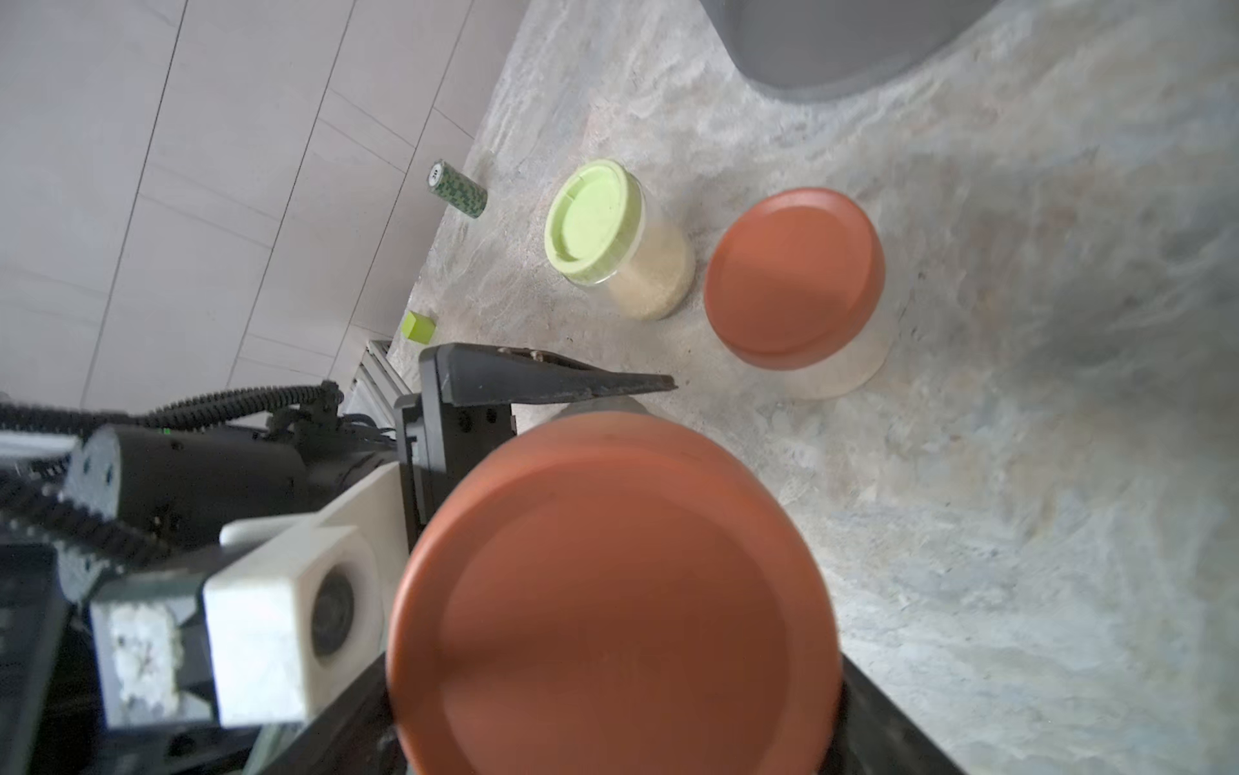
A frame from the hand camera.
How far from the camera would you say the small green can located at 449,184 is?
561 millimetres.

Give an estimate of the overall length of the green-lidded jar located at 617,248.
126 millimetres.

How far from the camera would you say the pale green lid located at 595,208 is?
322 millimetres.

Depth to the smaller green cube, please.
615 millimetres.

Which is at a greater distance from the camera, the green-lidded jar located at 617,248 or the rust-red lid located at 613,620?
The green-lidded jar.

